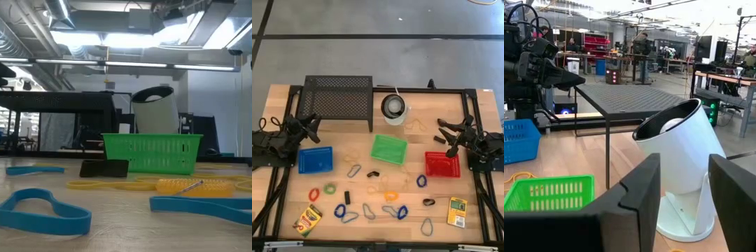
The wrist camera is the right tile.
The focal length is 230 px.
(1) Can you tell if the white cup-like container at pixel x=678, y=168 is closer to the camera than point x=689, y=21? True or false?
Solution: True
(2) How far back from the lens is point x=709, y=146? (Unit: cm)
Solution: 28.5 cm
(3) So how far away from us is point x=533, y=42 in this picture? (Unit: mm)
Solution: 583 mm
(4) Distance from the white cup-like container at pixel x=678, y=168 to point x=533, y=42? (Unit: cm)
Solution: 48.6 cm
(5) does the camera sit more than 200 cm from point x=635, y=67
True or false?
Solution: True
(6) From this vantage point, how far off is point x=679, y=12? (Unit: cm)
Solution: 471.0 cm
